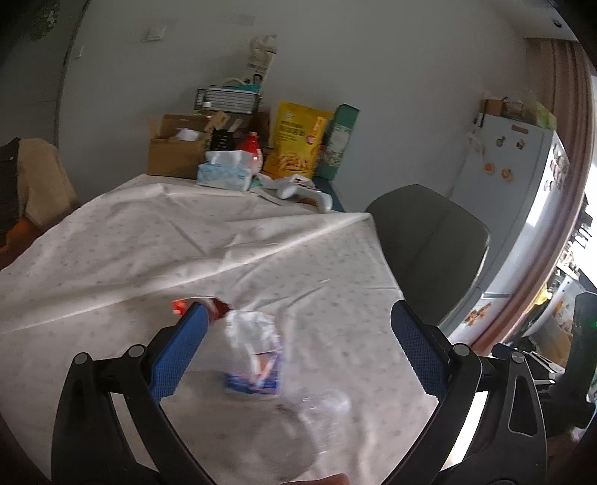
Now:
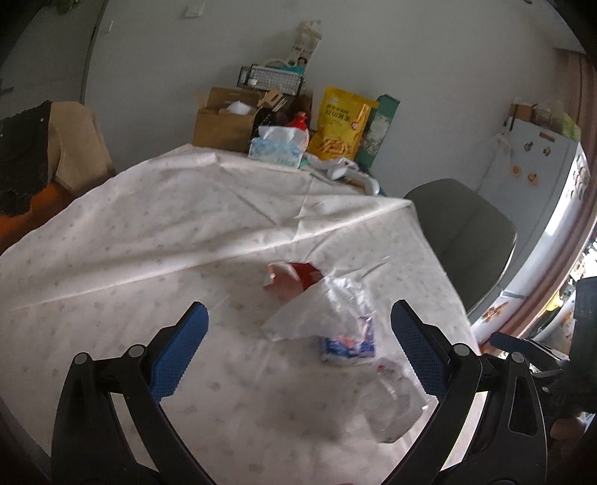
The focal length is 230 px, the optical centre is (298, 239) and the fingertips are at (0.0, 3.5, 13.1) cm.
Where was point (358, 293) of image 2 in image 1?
[265, 327]
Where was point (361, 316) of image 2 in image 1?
[264, 352]
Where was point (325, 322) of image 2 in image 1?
[224, 358]
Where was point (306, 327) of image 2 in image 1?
[207, 362]
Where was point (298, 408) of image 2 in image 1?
[197, 435]
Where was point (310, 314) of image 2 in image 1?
[211, 349]
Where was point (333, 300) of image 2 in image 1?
[231, 336]
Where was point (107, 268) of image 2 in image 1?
[58, 303]
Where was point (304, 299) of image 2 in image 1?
[207, 333]
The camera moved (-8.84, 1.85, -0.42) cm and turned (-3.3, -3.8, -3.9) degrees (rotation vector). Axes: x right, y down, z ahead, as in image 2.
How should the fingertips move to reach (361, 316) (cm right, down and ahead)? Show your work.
Match in image 1: (264, 352)
Lens distortion: too large to triangulate
Depth ~ 20.7 cm
Right of the camera ~ 6.1 cm
Down from the camera ~ 7.5 cm
Offset = (right, down, depth) - fingertips = (6.1, 7.5, 20.7) - (0.0, 3.5, 13.1) = (6.1, 4.0, 7.6) cm
Would closing now pinch that exact spot? no
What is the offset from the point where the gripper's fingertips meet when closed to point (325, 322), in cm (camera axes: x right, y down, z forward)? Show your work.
Match in image 1: (224, 358)
Lens distortion: too large to triangulate
Depth ~ 19.2 cm
Right of the camera ~ 2.4 cm
Down from the camera ~ 7.3 cm
Offset = (right, down, depth) - fingertips = (2.4, 7.3, 19.2) - (0.0, 3.5, 13.1) = (2.4, 3.8, 6.1) cm
Would closing now pinch that exact spot? no
